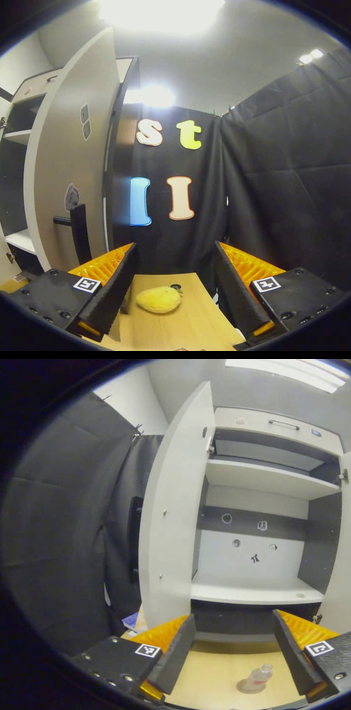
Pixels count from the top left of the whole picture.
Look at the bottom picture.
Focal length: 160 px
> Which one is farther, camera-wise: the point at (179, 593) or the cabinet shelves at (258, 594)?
cabinet shelves at (258, 594)
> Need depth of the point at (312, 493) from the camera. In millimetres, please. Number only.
429
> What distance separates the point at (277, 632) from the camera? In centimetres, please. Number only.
9.0
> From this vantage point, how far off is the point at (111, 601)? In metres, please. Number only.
0.978
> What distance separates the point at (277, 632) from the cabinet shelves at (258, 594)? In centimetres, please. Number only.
42.2
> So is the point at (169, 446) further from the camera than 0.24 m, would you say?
Nope.
